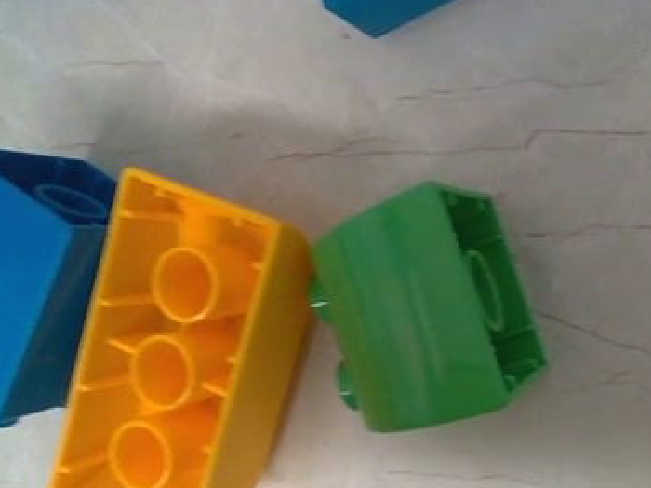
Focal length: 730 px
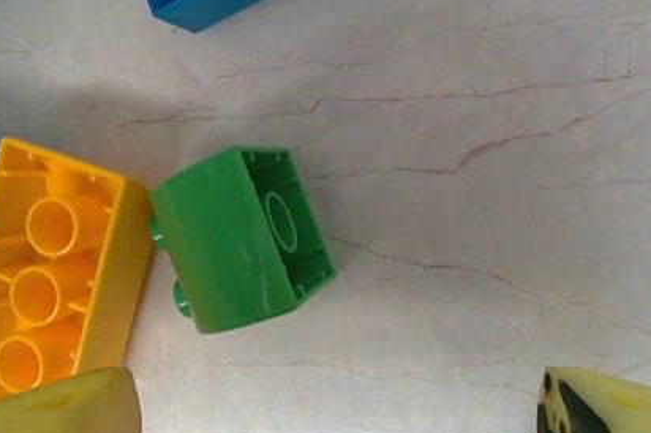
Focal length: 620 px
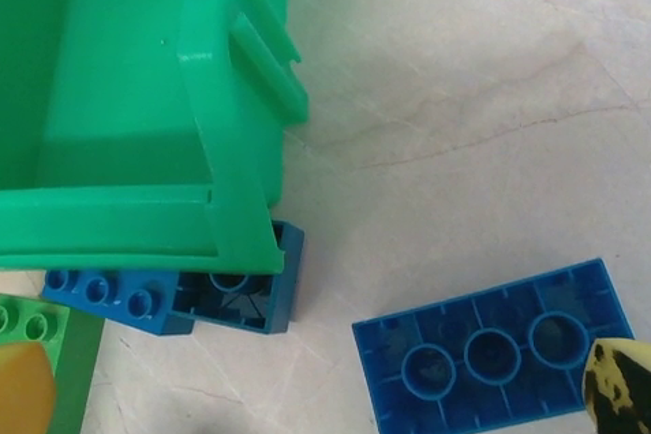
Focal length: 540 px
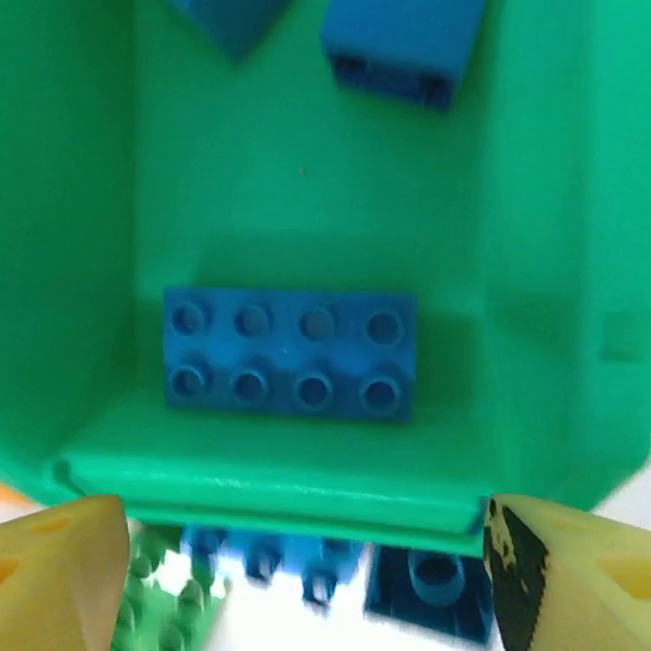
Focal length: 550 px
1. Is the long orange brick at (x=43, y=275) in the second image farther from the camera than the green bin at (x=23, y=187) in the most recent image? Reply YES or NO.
YES
